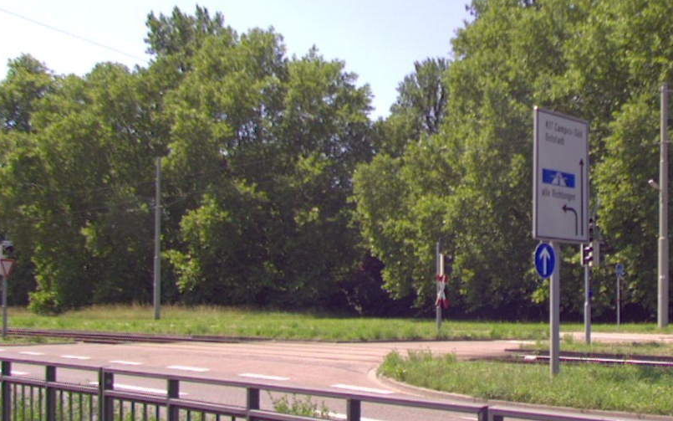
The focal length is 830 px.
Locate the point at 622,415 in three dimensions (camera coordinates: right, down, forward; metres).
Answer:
(3.98, 2.77, 11.11)

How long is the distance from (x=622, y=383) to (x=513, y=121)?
37.7 m

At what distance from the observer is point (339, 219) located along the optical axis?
63293 mm

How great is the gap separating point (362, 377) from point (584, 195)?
6165 mm

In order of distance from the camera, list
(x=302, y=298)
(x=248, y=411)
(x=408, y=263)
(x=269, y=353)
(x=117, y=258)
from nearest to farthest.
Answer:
(x=248, y=411), (x=269, y=353), (x=408, y=263), (x=302, y=298), (x=117, y=258)

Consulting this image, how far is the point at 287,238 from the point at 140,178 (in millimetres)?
15659

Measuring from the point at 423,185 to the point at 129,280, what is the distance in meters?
27.2

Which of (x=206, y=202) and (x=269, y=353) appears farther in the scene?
(x=206, y=202)

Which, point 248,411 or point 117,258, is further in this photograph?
point 117,258

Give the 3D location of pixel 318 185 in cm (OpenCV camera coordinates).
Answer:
(-130, -181, 6466)

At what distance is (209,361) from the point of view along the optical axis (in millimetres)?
22494

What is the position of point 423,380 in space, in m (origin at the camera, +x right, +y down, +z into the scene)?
(1.57, 2.98, 14.82)

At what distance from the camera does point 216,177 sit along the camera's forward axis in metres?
66.9

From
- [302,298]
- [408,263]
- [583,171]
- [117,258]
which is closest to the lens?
[583,171]

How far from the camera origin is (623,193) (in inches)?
1629

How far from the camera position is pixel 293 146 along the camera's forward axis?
7023cm

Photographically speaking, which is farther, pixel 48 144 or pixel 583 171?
pixel 48 144

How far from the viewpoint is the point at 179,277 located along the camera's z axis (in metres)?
65.5

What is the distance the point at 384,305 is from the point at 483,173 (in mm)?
22501

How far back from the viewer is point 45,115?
77.6 meters

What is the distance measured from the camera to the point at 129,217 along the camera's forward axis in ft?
221

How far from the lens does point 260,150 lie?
67998 mm

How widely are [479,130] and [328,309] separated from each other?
75.8 ft
